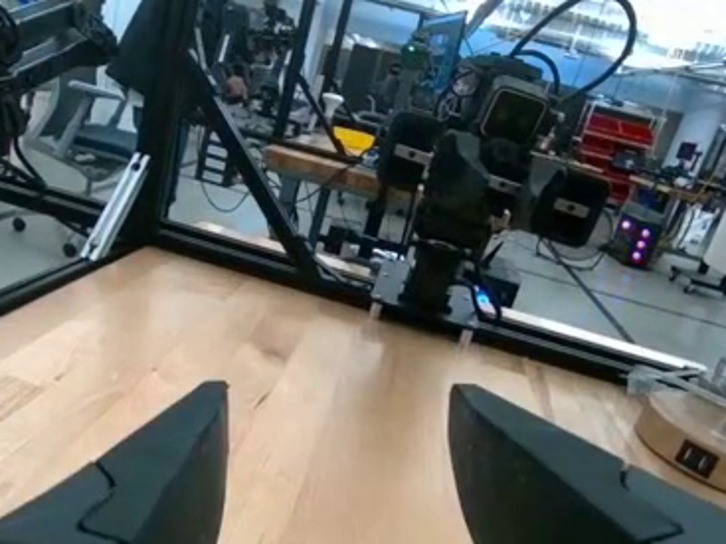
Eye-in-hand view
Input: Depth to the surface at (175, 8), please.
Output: About 708 millimeters.
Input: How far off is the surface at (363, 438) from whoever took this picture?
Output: About 478 millimeters.
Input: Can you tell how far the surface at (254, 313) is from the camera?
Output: About 661 millimeters.
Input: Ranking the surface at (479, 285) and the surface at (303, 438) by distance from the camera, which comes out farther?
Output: The surface at (479, 285).
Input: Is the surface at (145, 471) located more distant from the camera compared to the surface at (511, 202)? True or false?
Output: False.
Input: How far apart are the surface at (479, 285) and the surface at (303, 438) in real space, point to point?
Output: About 431 millimeters.
